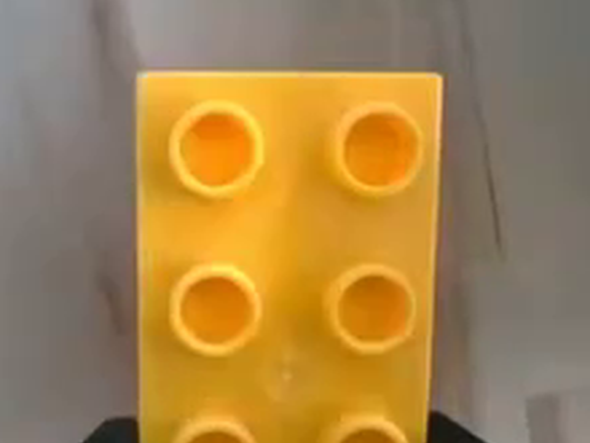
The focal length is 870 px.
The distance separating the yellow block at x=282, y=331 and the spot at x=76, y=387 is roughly 5 cm.
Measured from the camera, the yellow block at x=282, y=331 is 9 cm away.
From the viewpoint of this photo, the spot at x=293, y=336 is 9 cm away.
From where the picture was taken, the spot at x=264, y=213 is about 9 cm away.
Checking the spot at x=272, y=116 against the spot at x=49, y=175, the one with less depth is the spot at x=272, y=116.
